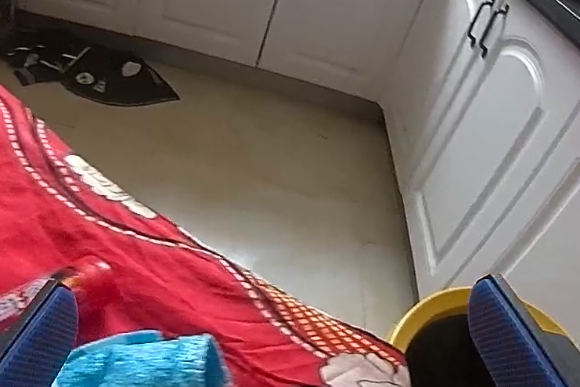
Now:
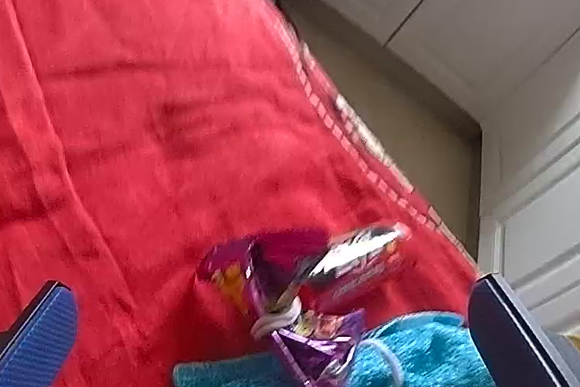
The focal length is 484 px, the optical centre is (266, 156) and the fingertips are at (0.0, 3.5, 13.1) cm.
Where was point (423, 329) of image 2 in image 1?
[98, 352]
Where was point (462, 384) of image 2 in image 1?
out of view
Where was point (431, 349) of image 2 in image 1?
[99, 370]
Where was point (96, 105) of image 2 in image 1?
out of view
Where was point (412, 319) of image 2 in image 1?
[93, 344]
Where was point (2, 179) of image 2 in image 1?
out of view
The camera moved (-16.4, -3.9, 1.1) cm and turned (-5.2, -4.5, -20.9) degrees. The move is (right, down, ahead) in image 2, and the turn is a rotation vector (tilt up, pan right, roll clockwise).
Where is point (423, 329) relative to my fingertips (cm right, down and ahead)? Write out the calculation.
In image 1: (98, 352)
Lens distortion: too large to triangulate
Depth by eye ≈ 21.0 cm
Right of the camera ≈ 7.4 cm
Down from the camera ≈ 8.2 cm
From the fingertips = (right, down, depth) − fingertips = (7.4, 8.2, 21.0) − (0.0, 3.5, 13.1) = (7.4, 4.7, 7.9) cm
Would the fingertips close on that exact spot? no
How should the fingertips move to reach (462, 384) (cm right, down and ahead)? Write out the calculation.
In image 1: out of view, so can't triangulate
Depth by eye ≈ 18.2 cm
Right of the camera ≈ 8.6 cm
Down from the camera ≈ 9.9 cm
From the fingertips = (right, down, depth) − fingertips = (8.6, 9.9, 18.2) − (0.0, 3.5, 13.1) = (8.6, 6.4, 5.1) cm
Would the fingertips close on that exact spot? no
